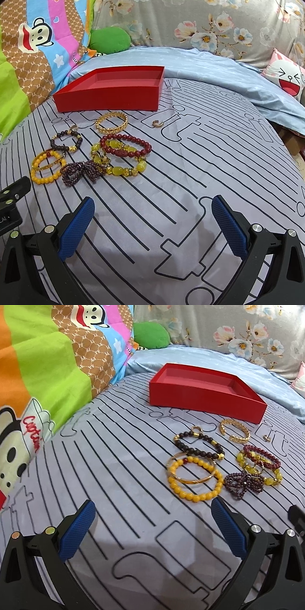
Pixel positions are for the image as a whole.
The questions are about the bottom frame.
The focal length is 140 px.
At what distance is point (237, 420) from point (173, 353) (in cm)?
69.2

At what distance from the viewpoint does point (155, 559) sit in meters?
0.103

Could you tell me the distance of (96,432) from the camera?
8.58 inches

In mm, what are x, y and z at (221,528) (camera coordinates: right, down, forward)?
(52, 52, 89)

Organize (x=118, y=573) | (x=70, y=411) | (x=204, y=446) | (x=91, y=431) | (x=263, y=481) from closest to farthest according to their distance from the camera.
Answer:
(x=118, y=573) → (x=263, y=481) → (x=204, y=446) → (x=91, y=431) → (x=70, y=411)

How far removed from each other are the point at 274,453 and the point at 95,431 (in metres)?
0.315

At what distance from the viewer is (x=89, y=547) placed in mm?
107

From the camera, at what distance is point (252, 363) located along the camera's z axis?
33.27 inches

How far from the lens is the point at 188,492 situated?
151 mm

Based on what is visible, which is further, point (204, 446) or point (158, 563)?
point (204, 446)

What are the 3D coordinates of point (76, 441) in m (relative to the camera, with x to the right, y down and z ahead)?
(-0.122, -0.026, 0.206)

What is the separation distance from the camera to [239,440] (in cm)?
20.2

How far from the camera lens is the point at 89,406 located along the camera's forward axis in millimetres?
283

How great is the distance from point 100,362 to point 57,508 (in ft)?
1.211

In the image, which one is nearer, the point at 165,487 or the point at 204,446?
the point at 165,487

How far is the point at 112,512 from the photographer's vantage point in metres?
0.135

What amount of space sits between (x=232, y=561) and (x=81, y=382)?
0.406m
